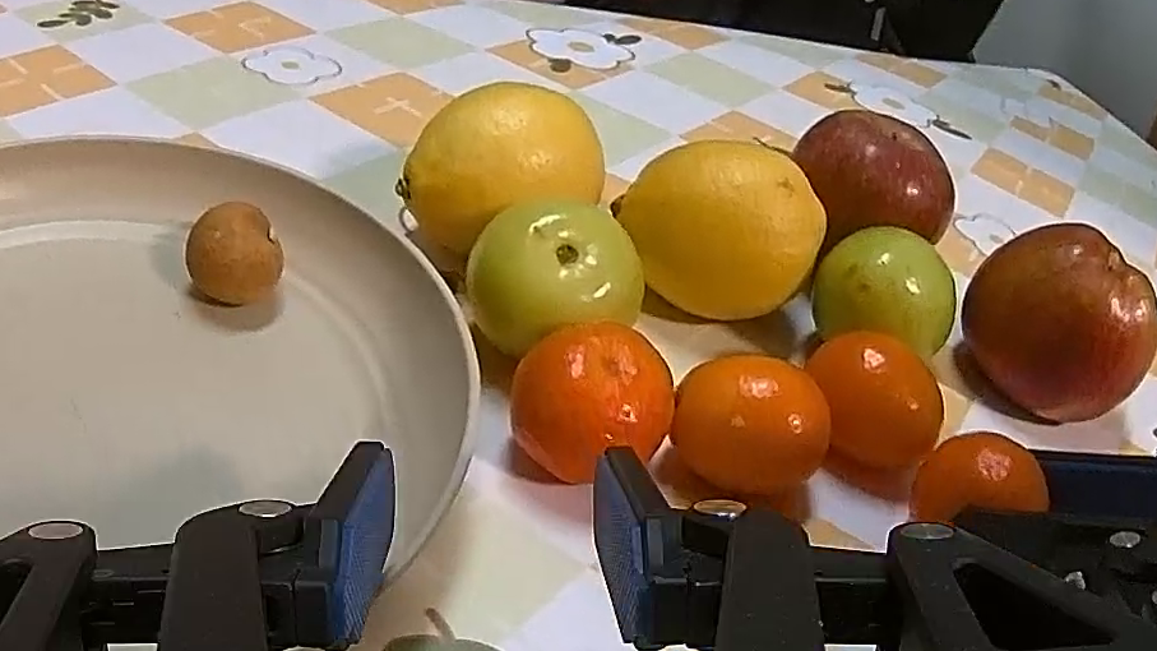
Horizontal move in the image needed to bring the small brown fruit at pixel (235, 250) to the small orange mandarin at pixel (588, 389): right.
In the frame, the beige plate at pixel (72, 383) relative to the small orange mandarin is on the left.
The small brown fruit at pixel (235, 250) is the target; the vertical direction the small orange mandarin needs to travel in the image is up.
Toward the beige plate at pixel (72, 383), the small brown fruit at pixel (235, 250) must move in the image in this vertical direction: down.
